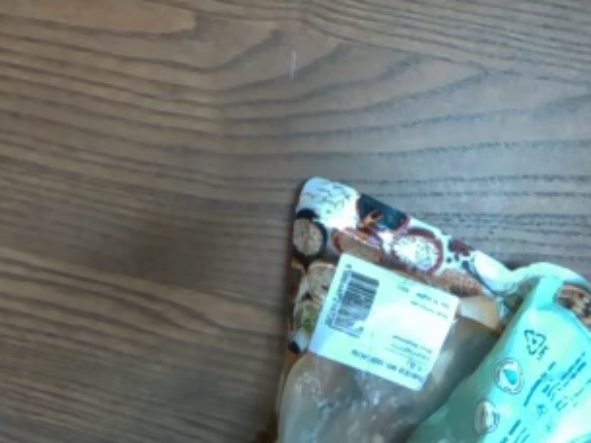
Width-wise, the white barcode label near x=387, y=315 comes in at 4.8 cm.
The camera depth at the white barcode label near x=387, y=315 is 24.0 cm.
